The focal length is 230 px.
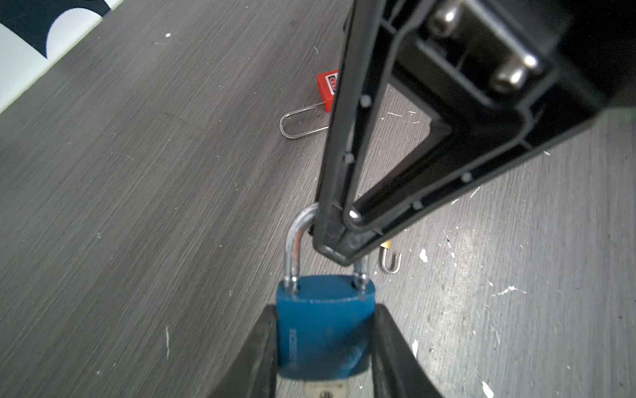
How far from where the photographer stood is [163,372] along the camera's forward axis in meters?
0.202

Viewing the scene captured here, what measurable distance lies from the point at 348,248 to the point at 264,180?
190 millimetres

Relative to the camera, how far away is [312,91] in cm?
28.6

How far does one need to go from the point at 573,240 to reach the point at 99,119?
1.768 ft

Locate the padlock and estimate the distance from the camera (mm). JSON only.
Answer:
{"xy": [320, 340], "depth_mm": 86}

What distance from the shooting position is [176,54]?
1.021 ft

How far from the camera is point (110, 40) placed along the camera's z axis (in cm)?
32.2

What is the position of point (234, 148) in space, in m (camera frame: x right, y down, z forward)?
(-0.096, -0.055, 0.264)

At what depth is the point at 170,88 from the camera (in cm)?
29.4

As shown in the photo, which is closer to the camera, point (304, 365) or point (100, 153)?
point (304, 365)

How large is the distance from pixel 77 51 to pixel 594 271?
2.151 feet

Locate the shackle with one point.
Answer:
(292, 248)

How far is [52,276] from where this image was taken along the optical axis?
0.229 meters

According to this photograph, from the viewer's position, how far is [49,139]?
0.275 m

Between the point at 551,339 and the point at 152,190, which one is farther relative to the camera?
the point at 152,190

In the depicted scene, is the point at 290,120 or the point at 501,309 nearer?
the point at 501,309

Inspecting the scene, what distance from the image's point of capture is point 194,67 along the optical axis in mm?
303

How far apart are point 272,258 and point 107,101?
11.28 inches

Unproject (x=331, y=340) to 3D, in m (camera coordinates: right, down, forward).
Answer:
(0.005, 0.048, 0.086)
